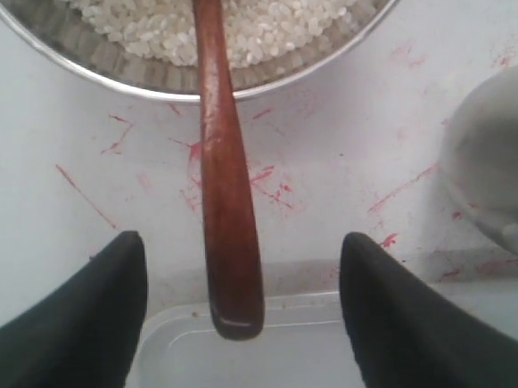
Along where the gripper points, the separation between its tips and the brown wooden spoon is 0.5 cm.
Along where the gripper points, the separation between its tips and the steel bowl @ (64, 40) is 3.3 cm.
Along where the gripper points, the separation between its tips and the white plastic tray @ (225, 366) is 6.2 cm.
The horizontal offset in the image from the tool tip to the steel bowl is 5.0 cm to the left.
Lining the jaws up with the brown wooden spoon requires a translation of 0.3 cm to the left and 2.9 cm up.
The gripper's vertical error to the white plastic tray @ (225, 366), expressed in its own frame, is 8.9 cm down.
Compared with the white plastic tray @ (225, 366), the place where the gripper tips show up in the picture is higher.
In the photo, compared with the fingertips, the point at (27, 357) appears lower.
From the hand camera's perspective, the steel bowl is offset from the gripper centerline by 6.2 cm up.
